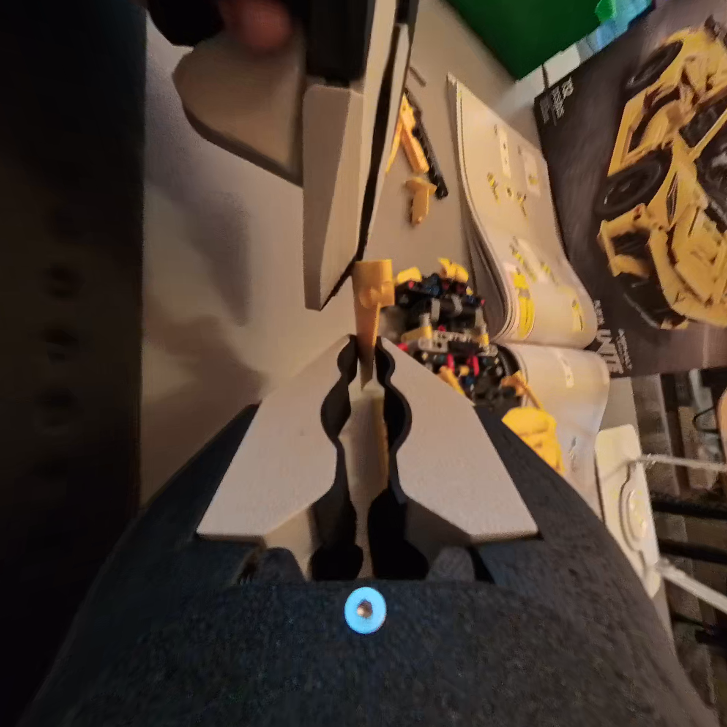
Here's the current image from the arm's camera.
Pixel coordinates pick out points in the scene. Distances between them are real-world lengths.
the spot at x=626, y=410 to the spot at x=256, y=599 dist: 60.6 centimetres.
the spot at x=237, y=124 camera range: 10.3 centimetres.
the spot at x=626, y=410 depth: 49.5 centimetres.
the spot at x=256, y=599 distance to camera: 5.0 centimetres.
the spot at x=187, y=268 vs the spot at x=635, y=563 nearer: The spot at x=187, y=268.
